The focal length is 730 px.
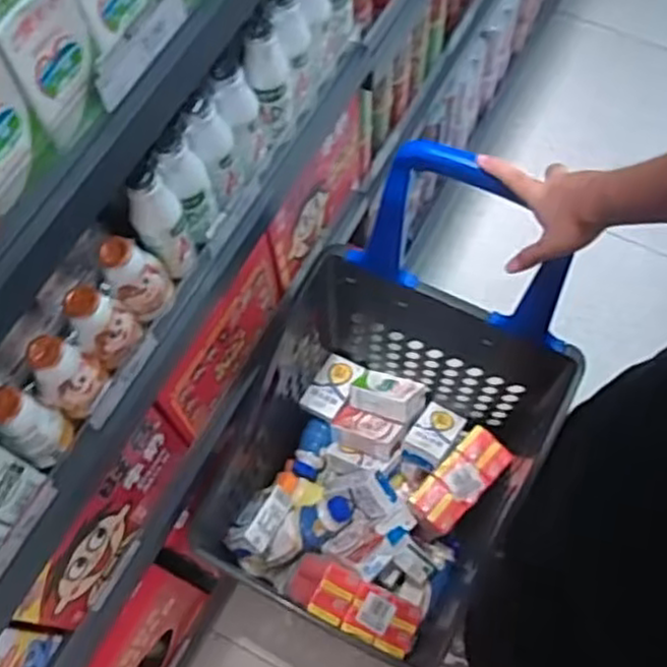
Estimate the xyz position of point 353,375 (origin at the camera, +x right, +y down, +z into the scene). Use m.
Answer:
(0.030, 0.073, 1.181)

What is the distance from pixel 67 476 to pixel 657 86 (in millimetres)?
1726

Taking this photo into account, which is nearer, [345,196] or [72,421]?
[72,421]

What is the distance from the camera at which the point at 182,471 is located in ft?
3.242

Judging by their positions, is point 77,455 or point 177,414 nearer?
point 77,455

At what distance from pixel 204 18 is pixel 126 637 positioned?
0.803 m

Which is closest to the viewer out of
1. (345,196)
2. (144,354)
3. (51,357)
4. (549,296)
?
(51,357)

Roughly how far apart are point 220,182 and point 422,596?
27.57 inches

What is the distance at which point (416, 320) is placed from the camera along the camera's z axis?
1.043 metres

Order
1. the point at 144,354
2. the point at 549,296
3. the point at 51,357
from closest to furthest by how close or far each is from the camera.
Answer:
the point at 51,357 < the point at 144,354 < the point at 549,296

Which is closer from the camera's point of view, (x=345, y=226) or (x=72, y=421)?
(x=72, y=421)

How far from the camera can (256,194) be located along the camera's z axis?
823mm

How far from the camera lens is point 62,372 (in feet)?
2.149

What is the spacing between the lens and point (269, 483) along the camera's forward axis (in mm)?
1162

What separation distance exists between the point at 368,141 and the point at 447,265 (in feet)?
1.536

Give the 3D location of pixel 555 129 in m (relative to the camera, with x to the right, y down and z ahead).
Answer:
(0.537, -0.486, 1.834)

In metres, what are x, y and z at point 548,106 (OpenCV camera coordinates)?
(0.522, -0.544, 1.843)

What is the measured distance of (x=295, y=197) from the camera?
965mm

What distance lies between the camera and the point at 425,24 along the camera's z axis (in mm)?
1194

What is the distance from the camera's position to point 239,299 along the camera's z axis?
939mm

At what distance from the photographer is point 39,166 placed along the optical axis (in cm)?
51.4

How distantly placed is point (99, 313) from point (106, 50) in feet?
0.817

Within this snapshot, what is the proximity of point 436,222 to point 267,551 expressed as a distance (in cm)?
76.8
